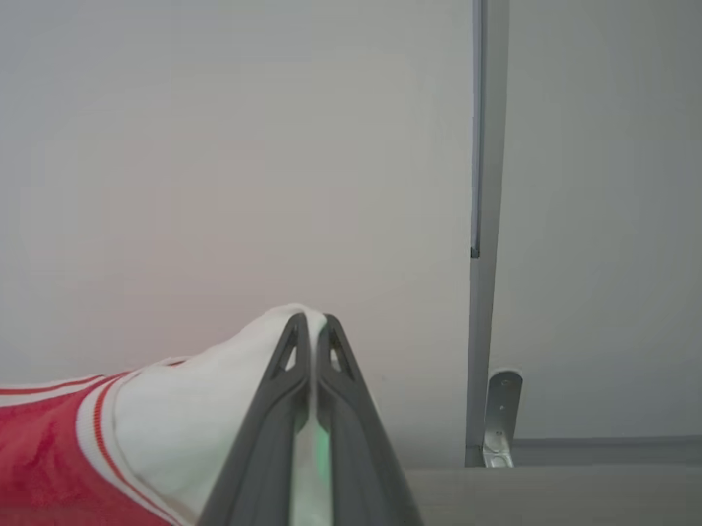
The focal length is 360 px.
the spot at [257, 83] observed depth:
0.33 m
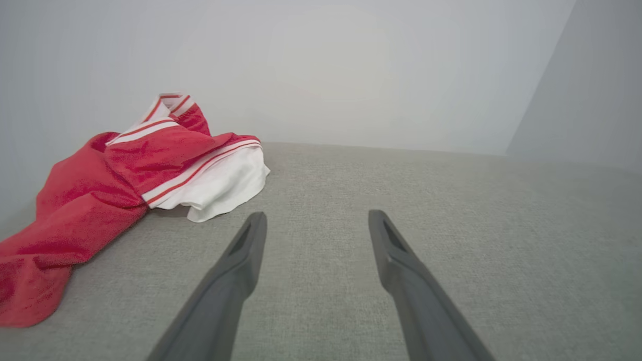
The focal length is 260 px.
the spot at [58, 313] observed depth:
0.18 m
